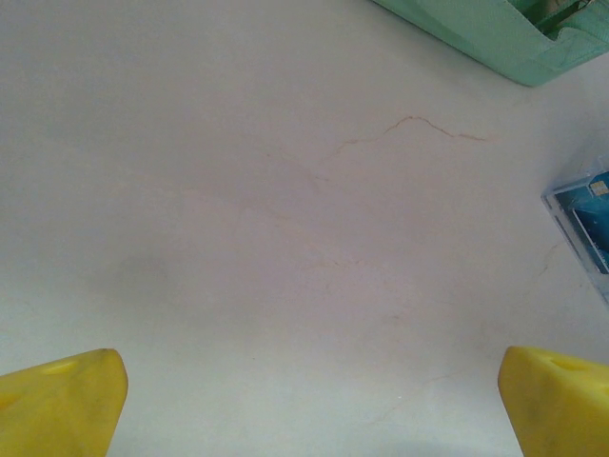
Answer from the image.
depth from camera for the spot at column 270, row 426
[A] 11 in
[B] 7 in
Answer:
[B] 7 in
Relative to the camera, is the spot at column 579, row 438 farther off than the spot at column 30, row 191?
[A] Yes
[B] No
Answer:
[B] No
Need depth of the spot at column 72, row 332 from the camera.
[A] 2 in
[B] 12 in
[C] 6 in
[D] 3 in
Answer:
[C] 6 in
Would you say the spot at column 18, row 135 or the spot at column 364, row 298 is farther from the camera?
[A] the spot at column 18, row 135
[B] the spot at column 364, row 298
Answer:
[B] the spot at column 364, row 298
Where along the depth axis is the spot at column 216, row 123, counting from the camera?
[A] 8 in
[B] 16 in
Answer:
[A] 8 in
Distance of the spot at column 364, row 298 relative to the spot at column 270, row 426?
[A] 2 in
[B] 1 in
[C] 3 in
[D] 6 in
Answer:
[C] 3 in
